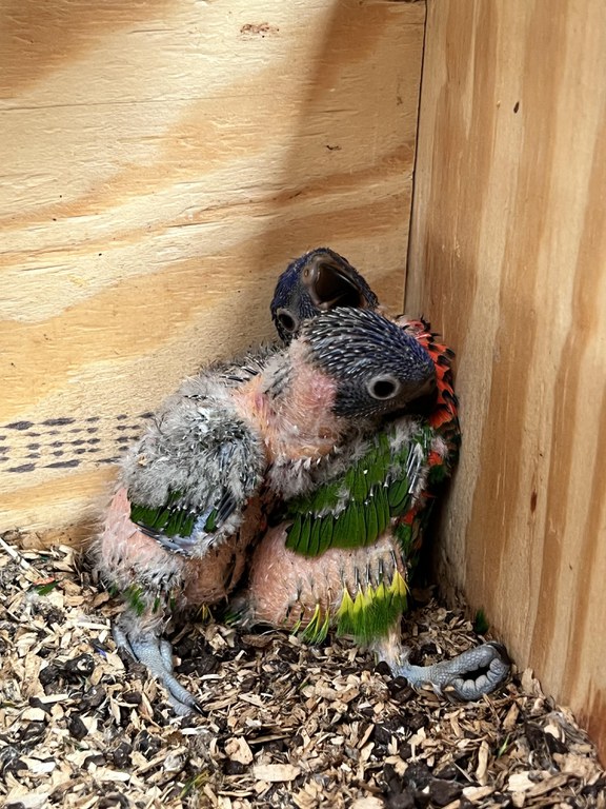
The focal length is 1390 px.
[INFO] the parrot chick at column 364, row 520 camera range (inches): 17.6
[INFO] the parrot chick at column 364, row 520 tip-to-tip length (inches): 5.3
